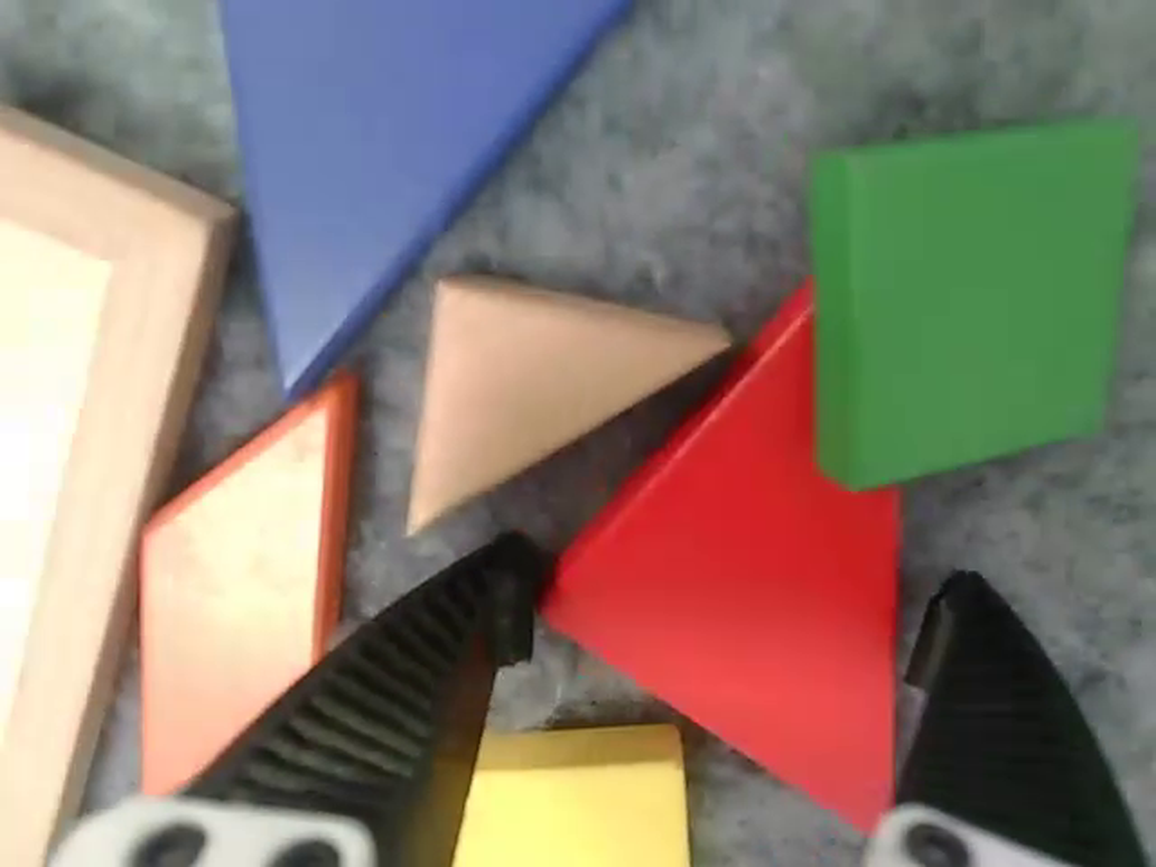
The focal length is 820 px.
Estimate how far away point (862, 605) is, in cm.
10.6
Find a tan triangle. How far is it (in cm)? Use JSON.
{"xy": [524, 380], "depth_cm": 9.4}
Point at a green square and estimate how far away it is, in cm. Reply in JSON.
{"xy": [965, 300], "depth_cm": 8.7}
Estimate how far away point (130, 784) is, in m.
0.134
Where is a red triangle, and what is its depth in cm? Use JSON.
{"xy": [739, 562], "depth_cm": 10.4}
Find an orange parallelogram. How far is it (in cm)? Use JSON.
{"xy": [244, 580], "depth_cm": 11.3}
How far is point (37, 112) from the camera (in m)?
0.095
